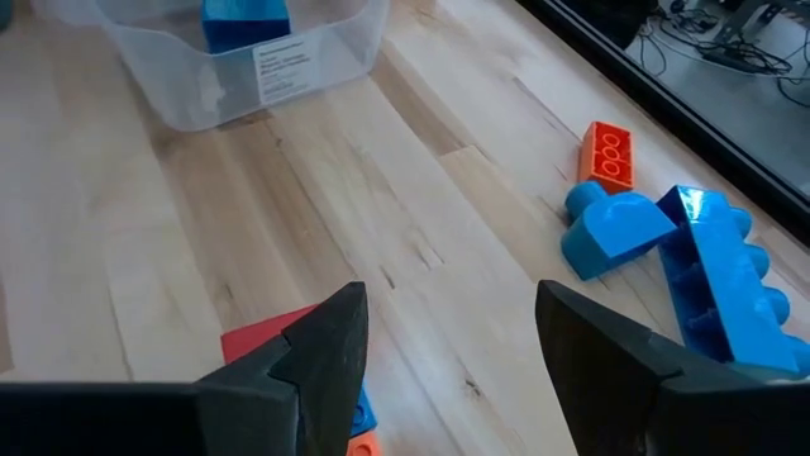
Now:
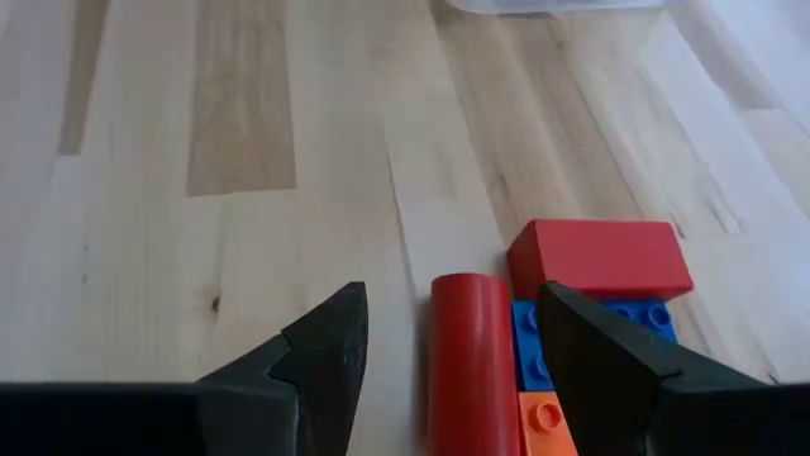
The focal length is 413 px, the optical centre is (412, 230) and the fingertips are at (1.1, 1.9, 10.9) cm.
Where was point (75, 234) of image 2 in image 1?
out of view
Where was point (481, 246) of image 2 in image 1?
[207, 355]
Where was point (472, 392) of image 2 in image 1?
out of view
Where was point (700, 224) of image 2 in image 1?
[407, 269]
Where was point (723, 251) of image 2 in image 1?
[427, 287]
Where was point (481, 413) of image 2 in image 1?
out of view
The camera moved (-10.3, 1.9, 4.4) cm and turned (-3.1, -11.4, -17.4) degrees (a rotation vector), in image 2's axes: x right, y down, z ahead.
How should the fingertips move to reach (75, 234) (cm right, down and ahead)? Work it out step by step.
Same point in image 1: out of view, so can't triangulate
Depth ≈ 16.0 cm
Right of the camera ≈ -13.3 cm
Down from the camera ≈ 0.2 cm
Offset = (right, down, depth) - fingertips = (-13.3, 0.2, 16.0) - (1.1, 1.9, 10.9) = (-14.4, -1.7, 5.1) cm
Would closing now pinch that exact spot? no
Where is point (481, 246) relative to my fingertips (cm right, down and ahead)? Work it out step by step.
Same point in image 1: (207, 355)
Lens distortion: small
Without the rotation = (207, 355) rotated by (3.1, 11.4, 17.4) degrees = (280, 273)
Parallax in x = 280 - 481 = -201 px
Pixels from centre = 280 - 412 = -132 px
Depth = (focal length * move right - pixels from centre * move ahead) / parallax = (413 * (-10.3) - (-132) * 4.4) / (-201) = (-4253.9 - (-580.8)) / (-201) = -3673.1 / (-201) = 18.3 cm
Right of the camera = (x - centre x) * depth / focal length = (481 - 412) * 18.3 / 413 = 3.1 cm
Down from the camera = (y - centre y) * depth / focal length = (246 - 230) * 18.3 / 413 = 0.7 cm
Offset = (right, down, depth) - fingertips = (3.1, 0.7, 18.3) - (1.1, 1.9, 10.9) = (2.0, -1.2, 7.4) cm
Would closing now pinch that exact spot? no
